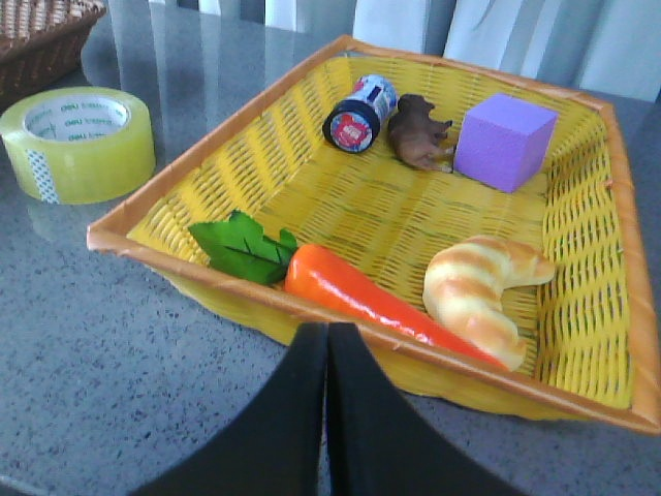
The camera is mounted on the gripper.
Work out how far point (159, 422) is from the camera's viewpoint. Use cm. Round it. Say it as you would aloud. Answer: twenty-seven centimetres
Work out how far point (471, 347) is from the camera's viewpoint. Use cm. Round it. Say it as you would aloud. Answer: twenty-eight centimetres
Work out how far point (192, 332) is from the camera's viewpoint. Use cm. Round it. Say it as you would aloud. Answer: thirty-one centimetres
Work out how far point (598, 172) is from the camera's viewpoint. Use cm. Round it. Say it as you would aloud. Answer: forty-one centimetres
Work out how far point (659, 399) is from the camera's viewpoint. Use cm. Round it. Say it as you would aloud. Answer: twenty-two centimetres
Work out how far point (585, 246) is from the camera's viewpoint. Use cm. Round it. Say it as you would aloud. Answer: thirty-six centimetres
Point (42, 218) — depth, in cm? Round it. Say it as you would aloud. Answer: thirty-eight centimetres
